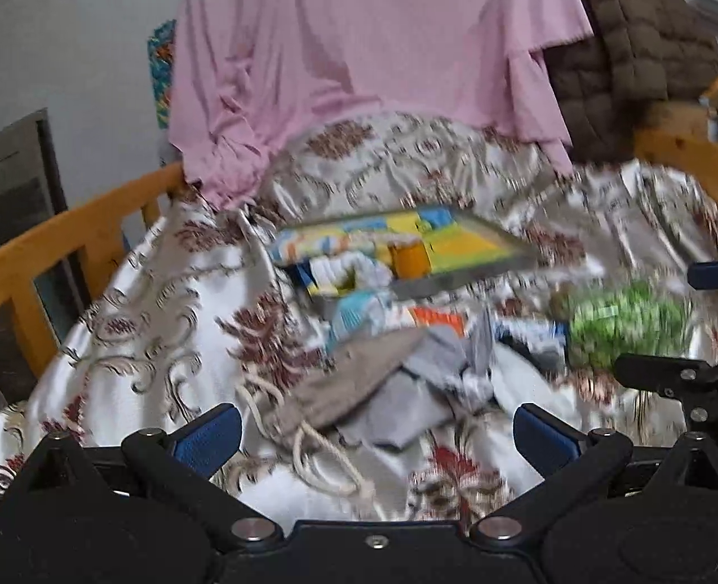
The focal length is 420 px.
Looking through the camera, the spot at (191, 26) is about 106.8 cm away.
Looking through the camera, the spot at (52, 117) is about 119.0 cm away.
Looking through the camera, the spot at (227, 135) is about 109.9 cm away.
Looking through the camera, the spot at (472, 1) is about 107.0 cm away.
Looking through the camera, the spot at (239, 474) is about 25.4 cm away.
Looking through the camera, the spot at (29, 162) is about 120.8 cm away.
